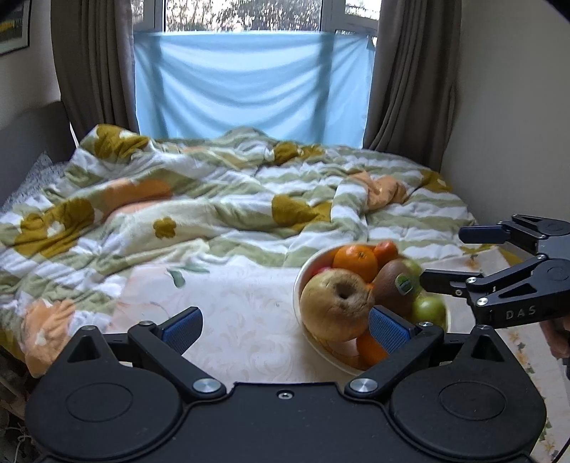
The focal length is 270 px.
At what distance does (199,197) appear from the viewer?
801 mm

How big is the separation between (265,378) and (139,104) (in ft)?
4.979

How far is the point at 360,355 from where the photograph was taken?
24.4cm

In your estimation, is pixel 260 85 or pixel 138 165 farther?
pixel 260 85

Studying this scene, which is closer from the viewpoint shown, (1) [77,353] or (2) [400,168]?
(1) [77,353]

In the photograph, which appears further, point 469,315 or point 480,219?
point 480,219

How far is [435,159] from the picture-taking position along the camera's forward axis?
1.233 meters

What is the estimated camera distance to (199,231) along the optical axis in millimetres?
677

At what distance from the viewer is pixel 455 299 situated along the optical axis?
332 millimetres

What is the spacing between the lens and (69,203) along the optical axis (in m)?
0.657

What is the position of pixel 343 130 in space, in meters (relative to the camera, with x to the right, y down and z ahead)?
(0.340, -0.681, 1.410)

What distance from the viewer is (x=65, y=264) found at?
0.565 meters

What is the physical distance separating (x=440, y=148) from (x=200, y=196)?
1.227 m

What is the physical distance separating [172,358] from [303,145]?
1244mm

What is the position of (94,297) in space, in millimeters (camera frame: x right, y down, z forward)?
(-451, 117, 503)

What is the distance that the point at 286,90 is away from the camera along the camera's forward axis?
1.241 metres

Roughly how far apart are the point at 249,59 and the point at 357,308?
4.532ft
